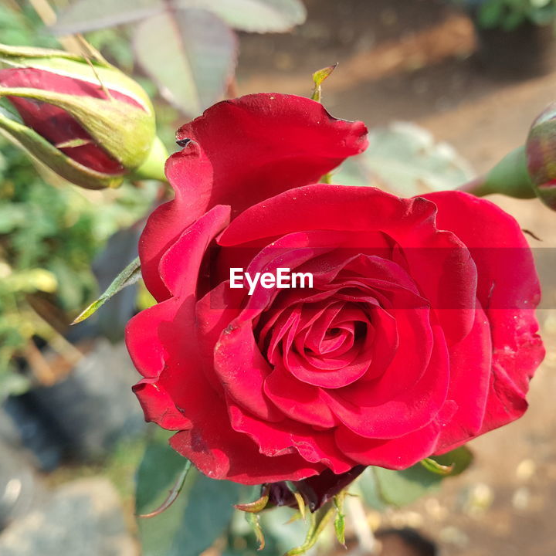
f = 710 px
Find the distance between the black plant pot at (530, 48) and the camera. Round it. 90 centimeters.
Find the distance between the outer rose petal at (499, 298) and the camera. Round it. 13 centimeters.
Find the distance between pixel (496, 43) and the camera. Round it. 92 centimeters.
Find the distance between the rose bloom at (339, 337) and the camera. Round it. 13 centimeters.
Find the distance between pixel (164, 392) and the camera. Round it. 12 centimeters.
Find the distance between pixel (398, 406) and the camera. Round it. 13 centimeters.
